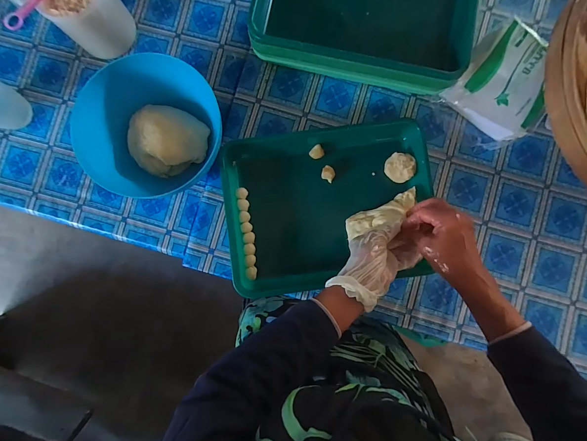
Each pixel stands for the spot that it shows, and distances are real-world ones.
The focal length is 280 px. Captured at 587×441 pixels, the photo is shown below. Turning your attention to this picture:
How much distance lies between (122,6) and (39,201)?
1.371 feet

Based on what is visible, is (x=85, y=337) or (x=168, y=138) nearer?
(x=168, y=138)

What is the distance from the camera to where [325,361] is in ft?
1.259

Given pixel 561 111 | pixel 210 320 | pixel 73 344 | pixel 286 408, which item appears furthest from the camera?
pixel 210 320

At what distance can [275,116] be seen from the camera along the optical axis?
0.532 meters

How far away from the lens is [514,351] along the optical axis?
0.311m

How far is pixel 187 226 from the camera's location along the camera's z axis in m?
0.551

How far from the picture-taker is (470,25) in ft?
1.451

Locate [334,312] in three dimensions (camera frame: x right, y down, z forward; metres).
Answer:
(0.051, 0.114, 0.342)

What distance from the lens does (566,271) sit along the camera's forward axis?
50.5cm

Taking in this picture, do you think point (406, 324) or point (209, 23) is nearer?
point (406, 324)

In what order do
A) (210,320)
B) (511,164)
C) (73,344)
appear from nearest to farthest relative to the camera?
(511,164) → (73,344) → (210,320)

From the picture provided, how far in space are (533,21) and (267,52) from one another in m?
0.522

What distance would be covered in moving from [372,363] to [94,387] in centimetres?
127.9

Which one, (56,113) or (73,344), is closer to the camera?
(56,113)

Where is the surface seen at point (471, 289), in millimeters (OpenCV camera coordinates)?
(217, 85, 337)

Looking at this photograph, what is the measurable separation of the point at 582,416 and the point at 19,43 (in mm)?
1050

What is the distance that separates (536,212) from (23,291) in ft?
6.155

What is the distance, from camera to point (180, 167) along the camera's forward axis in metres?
0.540

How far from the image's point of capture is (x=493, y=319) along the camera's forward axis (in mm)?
323

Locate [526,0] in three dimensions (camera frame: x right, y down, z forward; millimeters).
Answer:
(451, -425, 535)

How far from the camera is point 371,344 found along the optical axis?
47.0cm

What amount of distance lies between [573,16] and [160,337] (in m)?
1.631
